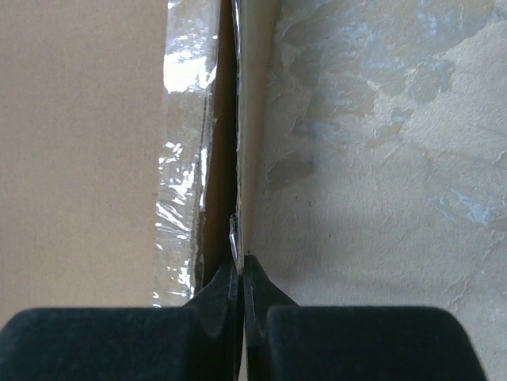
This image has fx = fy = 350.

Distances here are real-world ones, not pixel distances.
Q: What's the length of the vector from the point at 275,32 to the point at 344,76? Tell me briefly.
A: Around 3.8 centimetres, point to point.
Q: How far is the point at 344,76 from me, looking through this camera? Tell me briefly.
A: Around 15.4 centimetres.
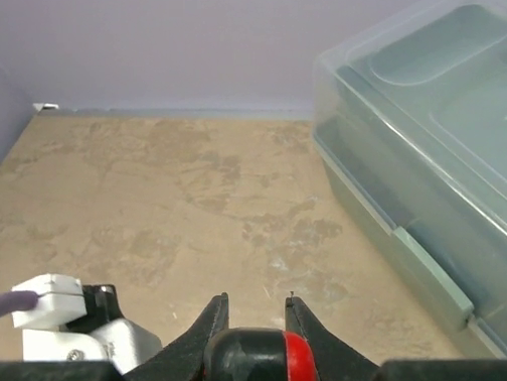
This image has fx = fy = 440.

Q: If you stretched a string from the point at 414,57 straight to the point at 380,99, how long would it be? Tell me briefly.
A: Around 5.8 centimetres.
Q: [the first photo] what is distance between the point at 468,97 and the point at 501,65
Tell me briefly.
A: Looks like 1.6 centimetres.
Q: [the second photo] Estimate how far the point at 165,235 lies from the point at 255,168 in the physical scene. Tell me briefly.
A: Roughly 15.6 centimetres in a straight line.
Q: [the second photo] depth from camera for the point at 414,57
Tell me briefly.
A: The point at 414,57 sits about 38.2 centimetres away.
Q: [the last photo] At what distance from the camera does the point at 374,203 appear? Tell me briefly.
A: About 41.1 centimetres from the camera.
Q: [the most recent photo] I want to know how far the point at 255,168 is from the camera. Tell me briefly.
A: Approximately 62.6 centimetres.
